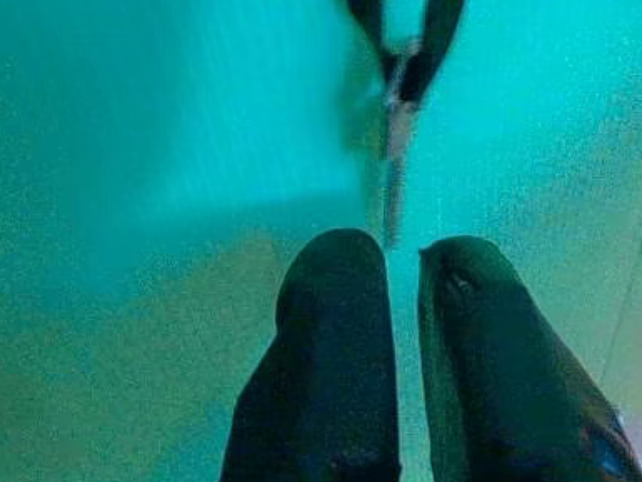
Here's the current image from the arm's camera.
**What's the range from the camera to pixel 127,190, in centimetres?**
Looks like 9.9 cm.

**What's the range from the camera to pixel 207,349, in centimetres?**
Looks like 12.9 cm.

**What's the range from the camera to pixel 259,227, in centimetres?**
Looks like 11.5 cm.

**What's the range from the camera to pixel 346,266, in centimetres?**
Looks like 8.5 cm.

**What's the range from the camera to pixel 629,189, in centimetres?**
Looks like 18.0 cm.

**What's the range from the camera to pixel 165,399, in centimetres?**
Looks like 13.3 cm.

